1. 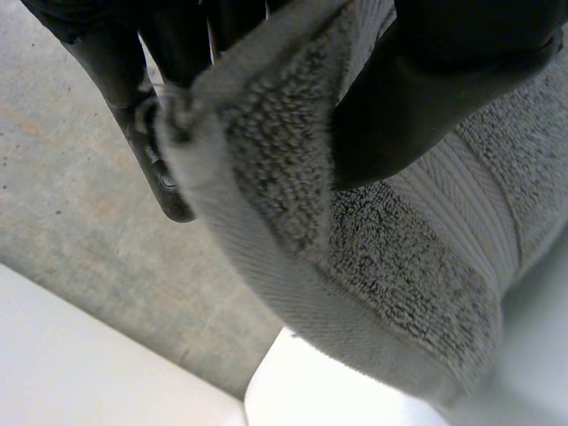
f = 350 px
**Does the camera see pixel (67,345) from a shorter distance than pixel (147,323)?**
yes

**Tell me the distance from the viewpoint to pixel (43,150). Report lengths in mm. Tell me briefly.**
Around 612 millimetres.

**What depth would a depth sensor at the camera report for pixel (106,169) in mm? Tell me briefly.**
Pixel (106,169) sits about 635 millimetres away.

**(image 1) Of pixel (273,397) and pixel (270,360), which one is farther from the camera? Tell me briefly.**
Probably pixel (270,360).

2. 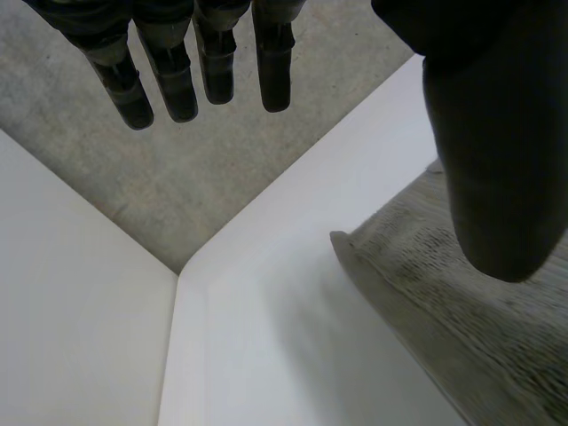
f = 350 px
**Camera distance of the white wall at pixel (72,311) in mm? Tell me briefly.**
338 millimetres or so.

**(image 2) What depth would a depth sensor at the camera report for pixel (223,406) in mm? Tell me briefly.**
About 273 millimetres from the camera.

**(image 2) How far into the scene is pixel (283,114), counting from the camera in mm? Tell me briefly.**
Depth: 563 millimetres.

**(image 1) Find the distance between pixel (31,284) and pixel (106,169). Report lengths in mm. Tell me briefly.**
Around 235 millimetres, point to point.

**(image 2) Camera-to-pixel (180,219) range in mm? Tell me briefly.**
Roughly 583 millimetres from the viewpoint.

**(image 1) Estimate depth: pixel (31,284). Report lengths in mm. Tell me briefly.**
Approximately 592 millimetres.

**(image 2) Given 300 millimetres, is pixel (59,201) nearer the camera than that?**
no

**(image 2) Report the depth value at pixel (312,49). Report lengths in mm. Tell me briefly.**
The depth is 542 millimetres.

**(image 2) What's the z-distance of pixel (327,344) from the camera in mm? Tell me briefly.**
Maybe 246 millimetres.

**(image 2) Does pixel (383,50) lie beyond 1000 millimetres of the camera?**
no

